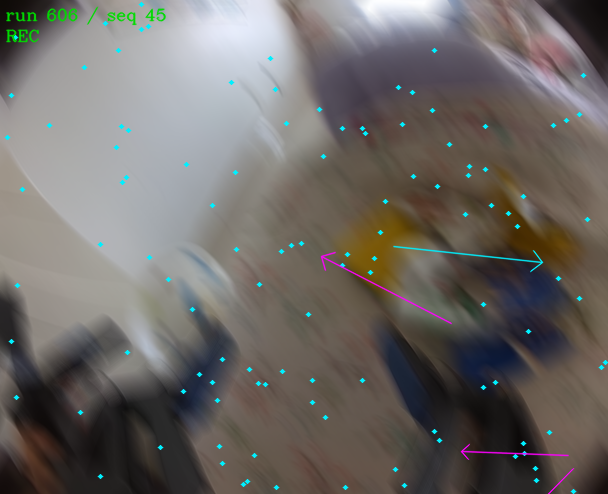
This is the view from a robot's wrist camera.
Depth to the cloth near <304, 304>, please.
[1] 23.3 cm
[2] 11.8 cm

[1]

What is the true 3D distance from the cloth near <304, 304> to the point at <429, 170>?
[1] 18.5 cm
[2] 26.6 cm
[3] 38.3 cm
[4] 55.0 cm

[1]

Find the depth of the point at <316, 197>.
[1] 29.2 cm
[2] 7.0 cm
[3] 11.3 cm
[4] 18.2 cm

[1]

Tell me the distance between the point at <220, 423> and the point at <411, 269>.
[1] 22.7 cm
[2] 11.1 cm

[1]

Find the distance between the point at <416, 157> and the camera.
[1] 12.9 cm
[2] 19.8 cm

[2]

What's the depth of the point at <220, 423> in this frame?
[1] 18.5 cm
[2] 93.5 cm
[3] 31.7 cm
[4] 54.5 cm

[1]

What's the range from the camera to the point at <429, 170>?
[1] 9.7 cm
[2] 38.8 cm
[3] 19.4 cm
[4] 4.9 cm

[3]

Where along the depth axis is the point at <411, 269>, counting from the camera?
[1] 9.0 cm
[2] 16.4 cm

[2]

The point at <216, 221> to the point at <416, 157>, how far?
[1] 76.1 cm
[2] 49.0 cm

[1]

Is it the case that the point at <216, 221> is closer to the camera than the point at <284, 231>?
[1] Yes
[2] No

[2]

